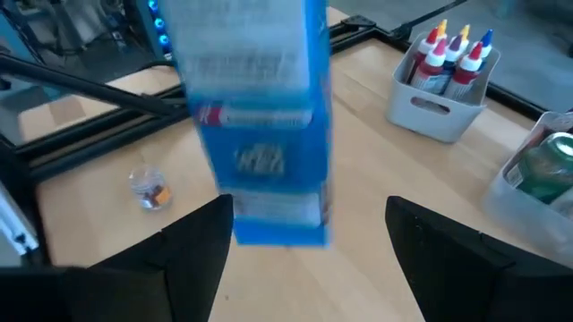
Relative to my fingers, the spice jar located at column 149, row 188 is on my left.
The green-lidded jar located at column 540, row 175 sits 35.7 centimetres from the gripper's fingertips.
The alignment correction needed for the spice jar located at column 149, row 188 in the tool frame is 18.0 centimetres to the left and 10.5 centimetres down.
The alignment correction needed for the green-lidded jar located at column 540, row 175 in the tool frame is 28.0 centimetres to the right and 7.8 centimetres down.
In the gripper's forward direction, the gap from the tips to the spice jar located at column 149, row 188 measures 22.9 centimetres.
